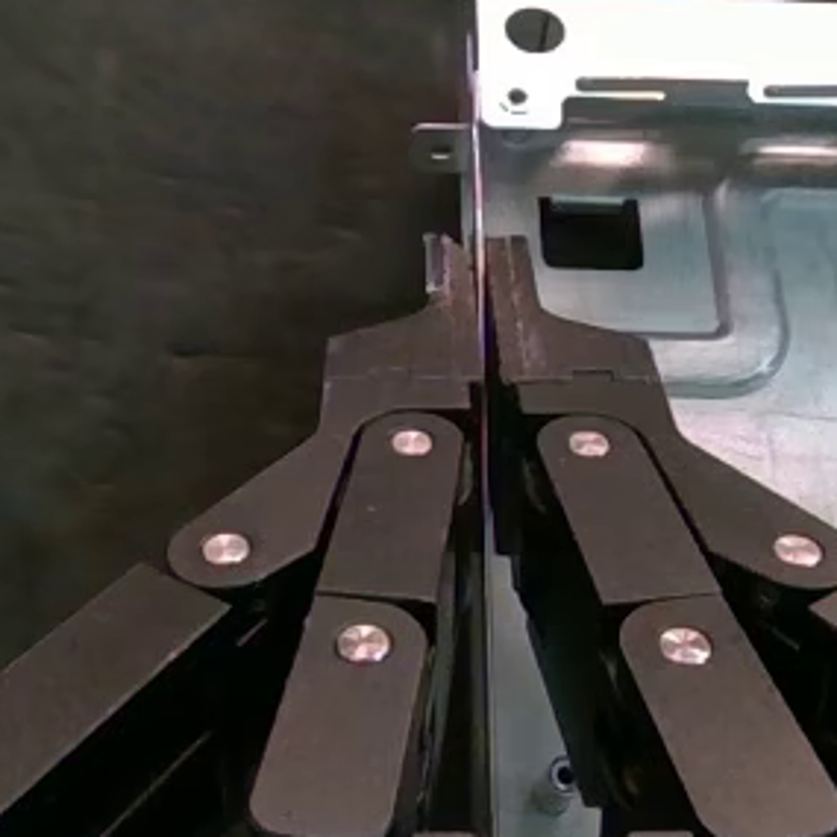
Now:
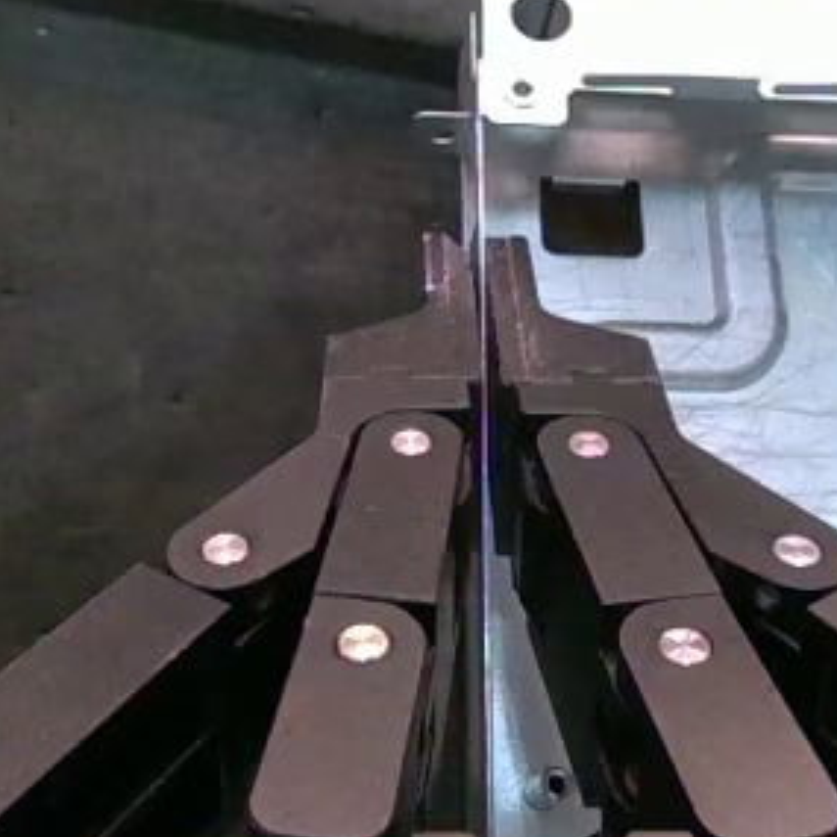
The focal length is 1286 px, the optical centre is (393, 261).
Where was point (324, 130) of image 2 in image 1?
hidden
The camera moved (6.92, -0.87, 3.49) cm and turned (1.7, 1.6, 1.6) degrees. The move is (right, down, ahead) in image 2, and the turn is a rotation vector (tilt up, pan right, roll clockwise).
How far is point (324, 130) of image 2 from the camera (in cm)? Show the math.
In image 1: hidden, so can't triangulate
Depth by eye ~ 18.1 cm
